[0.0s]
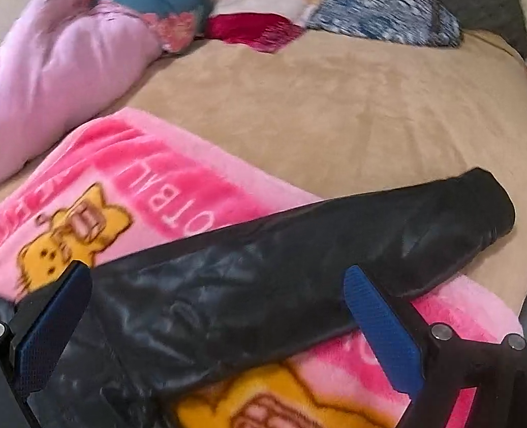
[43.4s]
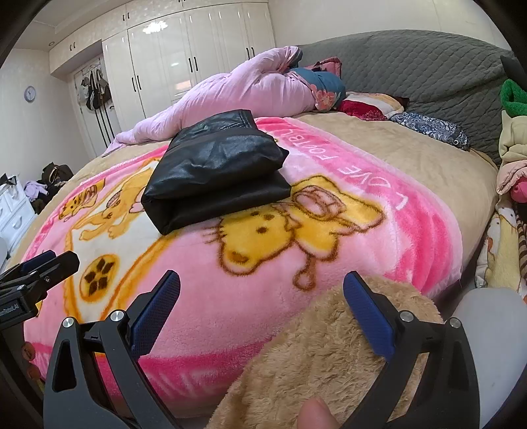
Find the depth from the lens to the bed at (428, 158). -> It's 38.5 cm away.
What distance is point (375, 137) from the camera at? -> That's 53.2 cm.
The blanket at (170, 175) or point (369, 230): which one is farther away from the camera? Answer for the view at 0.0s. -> The blanket at (170, 175) lies farther out.
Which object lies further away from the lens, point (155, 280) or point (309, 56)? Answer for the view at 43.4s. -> Point (309, 56) is further away.
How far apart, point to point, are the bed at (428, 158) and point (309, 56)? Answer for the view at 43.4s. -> That's roughly 165.8 cm.
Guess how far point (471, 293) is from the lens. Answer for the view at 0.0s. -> Somewhere near 23.9 cm.
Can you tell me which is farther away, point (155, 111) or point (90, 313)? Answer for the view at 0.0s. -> I'd go with point (155, 111).
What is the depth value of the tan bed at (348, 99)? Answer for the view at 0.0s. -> Roughly 47.8 cm from the viewpoint.
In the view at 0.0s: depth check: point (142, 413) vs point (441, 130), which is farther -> That's point (441, 130).
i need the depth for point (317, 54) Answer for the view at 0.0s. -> The camera is 60.5 cm from point (317, 54).
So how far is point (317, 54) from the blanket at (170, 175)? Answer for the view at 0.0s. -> That's roughly 42.3 cm.
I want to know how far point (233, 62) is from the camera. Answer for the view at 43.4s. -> Somewhere near 211.6 cm.
